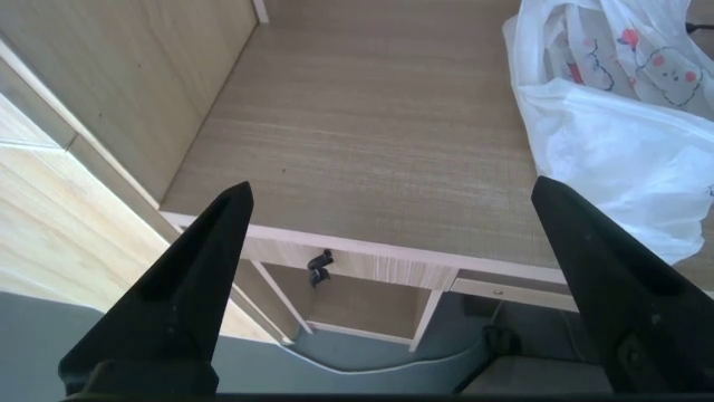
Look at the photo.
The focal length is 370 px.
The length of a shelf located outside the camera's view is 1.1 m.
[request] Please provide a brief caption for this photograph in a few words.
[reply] Gripper above a wooden desk
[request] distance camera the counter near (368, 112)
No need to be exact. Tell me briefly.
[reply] 45 cm.
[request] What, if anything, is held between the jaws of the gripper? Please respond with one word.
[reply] Nothing
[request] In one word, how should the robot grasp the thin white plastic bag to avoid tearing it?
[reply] Gently
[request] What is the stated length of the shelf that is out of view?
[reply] The stated length of the shelf is 1.1 m.
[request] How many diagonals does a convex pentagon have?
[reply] A convex pentagon has five diagonals.
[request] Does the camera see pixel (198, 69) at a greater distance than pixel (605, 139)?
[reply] yep
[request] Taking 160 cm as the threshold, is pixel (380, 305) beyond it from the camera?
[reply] nope
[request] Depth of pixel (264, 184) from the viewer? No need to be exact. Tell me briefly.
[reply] It's roughly 39 cm from the lens.
